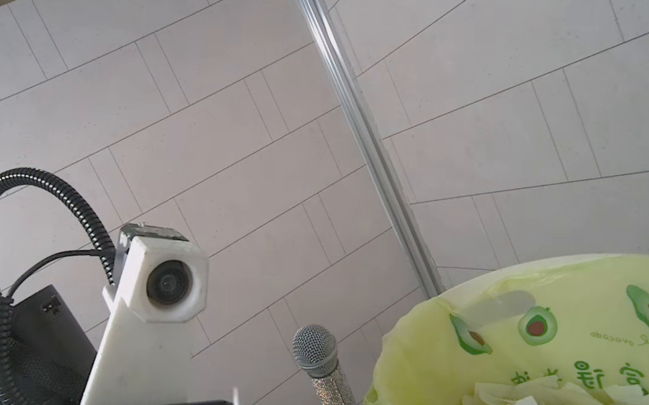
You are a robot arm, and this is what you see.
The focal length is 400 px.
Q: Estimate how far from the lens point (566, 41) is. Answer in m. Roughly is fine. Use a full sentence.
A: Looking through the camera, point (566, 41) is about 0.51m away.
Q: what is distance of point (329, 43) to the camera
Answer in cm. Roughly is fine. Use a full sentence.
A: The depth of point (329, 43) is 80cm.
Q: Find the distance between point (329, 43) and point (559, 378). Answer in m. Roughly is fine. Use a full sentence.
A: The actual distance between point (329, 43) and point (559, 378) is close to 0.60m.
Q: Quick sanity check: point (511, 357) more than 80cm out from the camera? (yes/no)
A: no
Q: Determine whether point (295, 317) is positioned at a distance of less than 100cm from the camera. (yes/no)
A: yes
